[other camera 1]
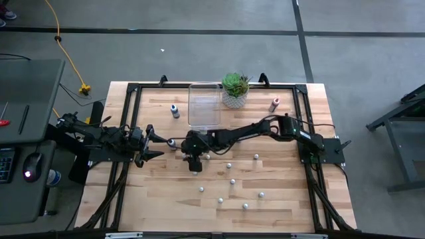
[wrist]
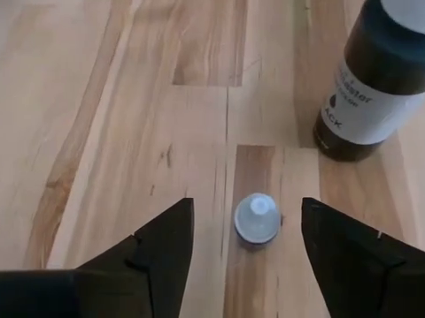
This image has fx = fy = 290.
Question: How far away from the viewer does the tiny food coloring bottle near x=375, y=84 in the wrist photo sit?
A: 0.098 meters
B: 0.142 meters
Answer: A

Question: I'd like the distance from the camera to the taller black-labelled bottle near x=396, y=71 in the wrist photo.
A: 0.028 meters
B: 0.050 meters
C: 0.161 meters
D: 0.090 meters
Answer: D

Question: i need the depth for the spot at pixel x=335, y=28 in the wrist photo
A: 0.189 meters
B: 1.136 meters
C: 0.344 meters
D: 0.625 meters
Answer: A

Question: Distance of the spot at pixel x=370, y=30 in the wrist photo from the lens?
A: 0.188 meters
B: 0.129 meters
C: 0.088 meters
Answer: C

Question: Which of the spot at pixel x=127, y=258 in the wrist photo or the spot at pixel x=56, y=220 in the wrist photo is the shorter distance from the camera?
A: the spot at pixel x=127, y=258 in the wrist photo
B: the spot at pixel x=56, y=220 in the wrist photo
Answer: A

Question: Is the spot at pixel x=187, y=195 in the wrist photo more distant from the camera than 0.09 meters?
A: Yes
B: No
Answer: A

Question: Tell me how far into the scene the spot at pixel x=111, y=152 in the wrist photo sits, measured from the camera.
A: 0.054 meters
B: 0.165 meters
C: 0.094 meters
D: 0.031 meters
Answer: B

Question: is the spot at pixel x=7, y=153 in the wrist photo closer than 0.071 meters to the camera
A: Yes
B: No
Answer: B

